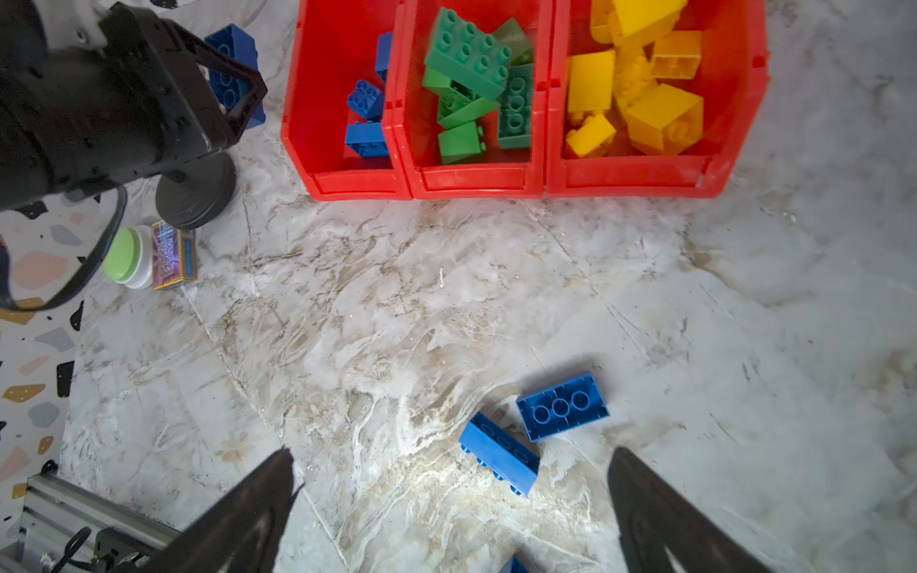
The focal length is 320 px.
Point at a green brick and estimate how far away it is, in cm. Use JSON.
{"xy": [466, 54], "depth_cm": 24.0}
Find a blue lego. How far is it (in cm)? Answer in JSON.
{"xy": [568, 404], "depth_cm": 25.2}
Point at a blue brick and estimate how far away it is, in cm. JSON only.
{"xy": [364, 140], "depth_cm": 32.6}
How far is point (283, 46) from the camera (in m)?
0.427
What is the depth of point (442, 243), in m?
0.323
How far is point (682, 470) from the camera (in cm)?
24.0
